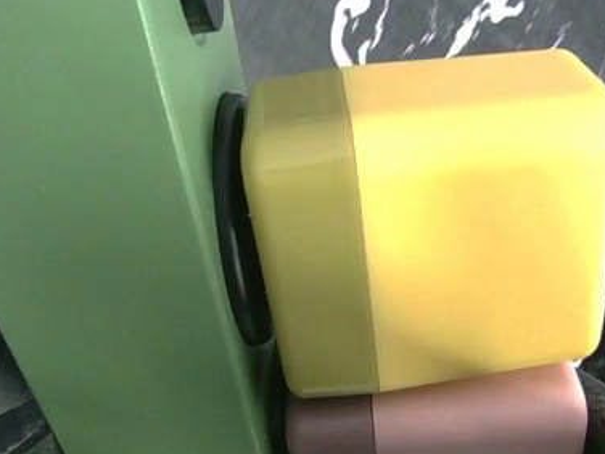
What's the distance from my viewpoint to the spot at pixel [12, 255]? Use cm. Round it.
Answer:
Close to 7 centimetres.
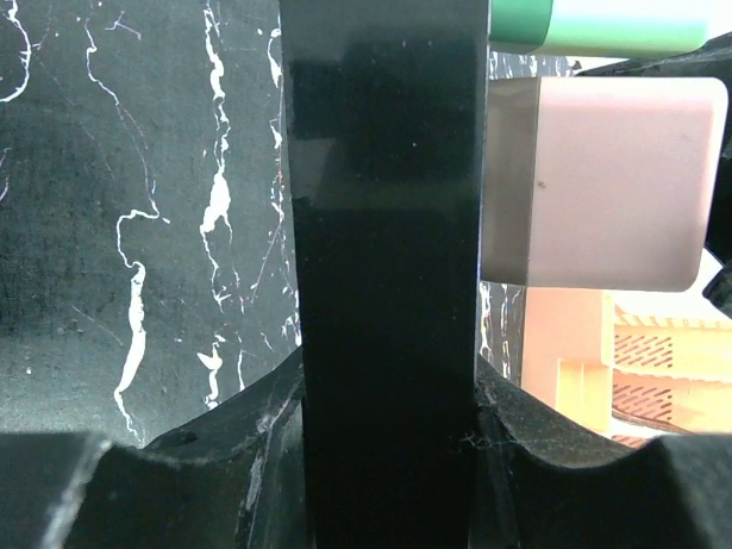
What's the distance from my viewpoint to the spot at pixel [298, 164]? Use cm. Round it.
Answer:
Close to 8 centimetres.
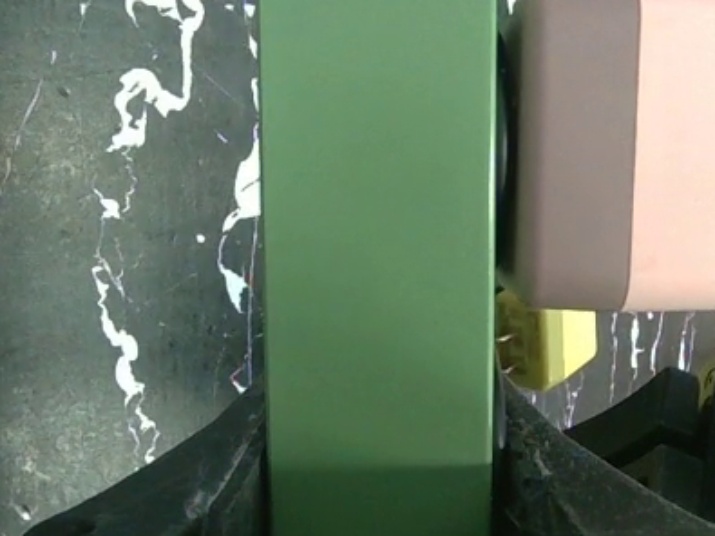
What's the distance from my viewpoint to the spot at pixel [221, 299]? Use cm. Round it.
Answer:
Close to 23 centimetres.
